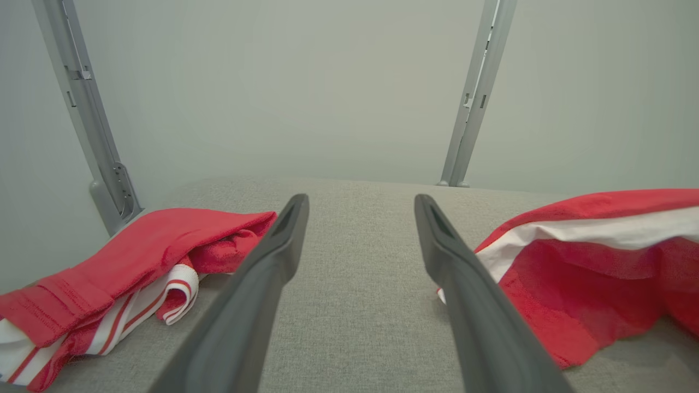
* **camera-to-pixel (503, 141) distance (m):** 0.757
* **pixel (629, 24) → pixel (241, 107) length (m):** 1.002
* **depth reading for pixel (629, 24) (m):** 0.608
